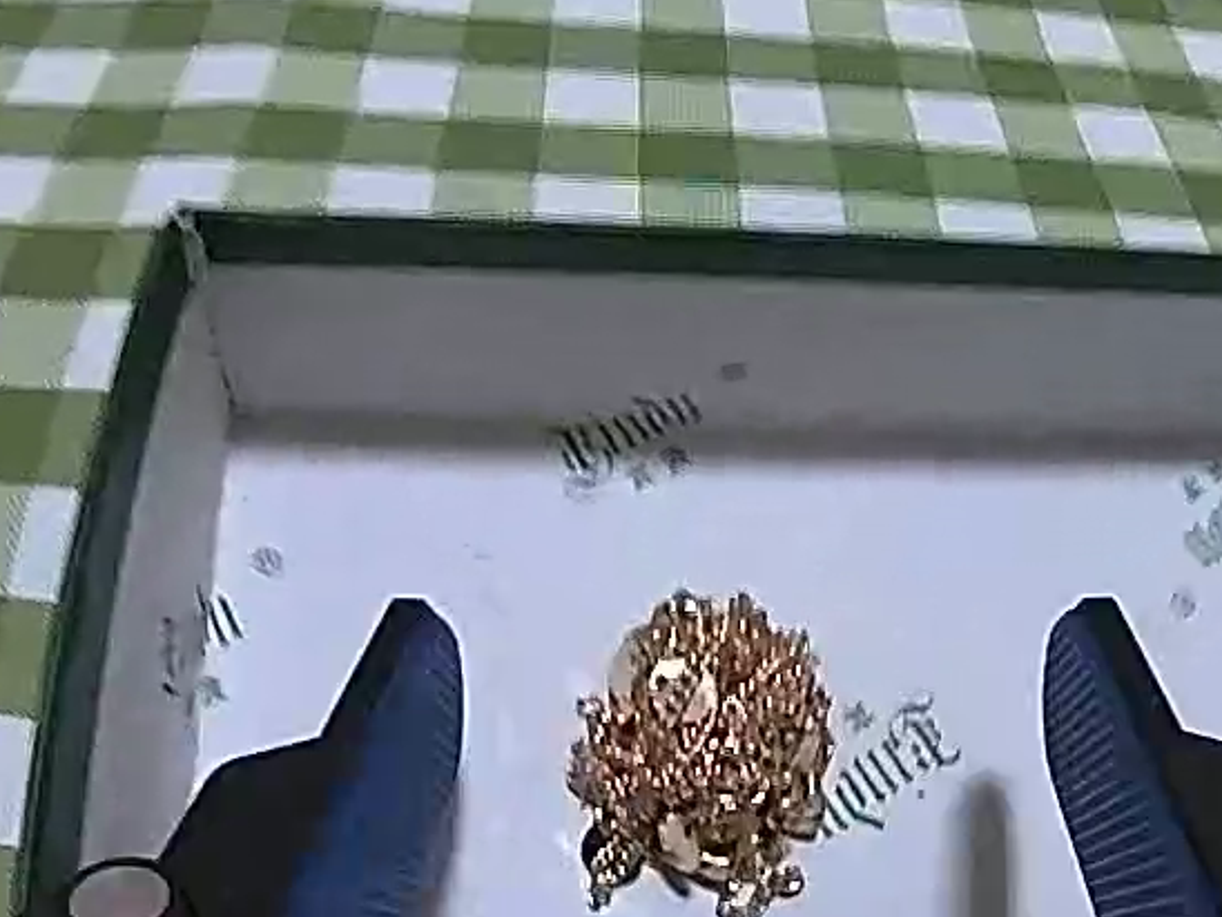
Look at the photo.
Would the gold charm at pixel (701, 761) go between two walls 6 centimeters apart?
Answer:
Yep
